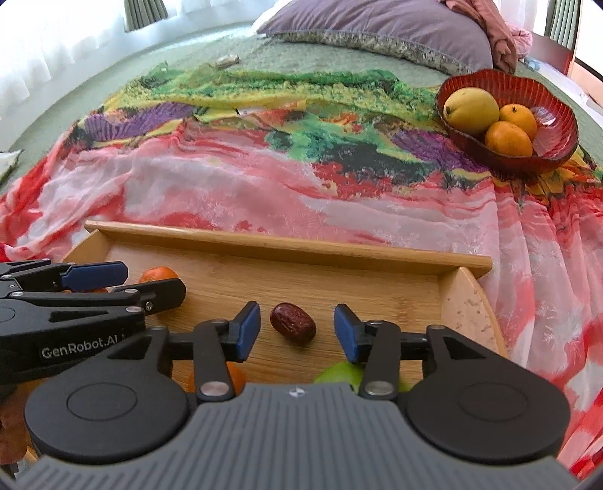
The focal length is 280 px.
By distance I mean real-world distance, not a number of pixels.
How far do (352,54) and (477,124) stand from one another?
430mm

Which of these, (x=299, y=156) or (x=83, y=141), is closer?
(x=299, y=156)

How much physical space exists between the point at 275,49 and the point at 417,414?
810 mm

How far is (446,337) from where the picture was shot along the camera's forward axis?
7.8cm

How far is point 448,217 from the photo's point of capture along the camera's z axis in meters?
0.23

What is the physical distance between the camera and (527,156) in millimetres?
222

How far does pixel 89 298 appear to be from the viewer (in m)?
0.10

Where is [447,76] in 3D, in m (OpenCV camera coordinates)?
(0.328, -0.365, 0.485)

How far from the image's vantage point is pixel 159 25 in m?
1.14

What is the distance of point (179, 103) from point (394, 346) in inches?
19.13

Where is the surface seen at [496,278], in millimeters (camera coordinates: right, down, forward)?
(152, 29, 178)

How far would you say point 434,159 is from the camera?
28.3cm

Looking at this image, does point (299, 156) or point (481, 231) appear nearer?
point (481, 231)

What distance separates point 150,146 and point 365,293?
0.992 ft

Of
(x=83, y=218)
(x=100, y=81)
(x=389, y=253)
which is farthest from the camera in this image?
(x=100, y=81)

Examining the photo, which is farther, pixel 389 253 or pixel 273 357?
pixel 389 253

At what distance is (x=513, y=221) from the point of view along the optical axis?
0.21 meters

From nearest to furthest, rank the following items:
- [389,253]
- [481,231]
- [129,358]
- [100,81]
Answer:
[129,358] < [389,253] < [481,231] < [100,81]

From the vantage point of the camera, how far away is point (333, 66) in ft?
1.64

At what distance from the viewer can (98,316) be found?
8.6 centimetres

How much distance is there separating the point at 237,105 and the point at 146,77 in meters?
0.48

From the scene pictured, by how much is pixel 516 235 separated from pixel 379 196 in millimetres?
140

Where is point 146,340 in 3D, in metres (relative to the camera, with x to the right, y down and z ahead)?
(-0.049, 0.032, 0.076)
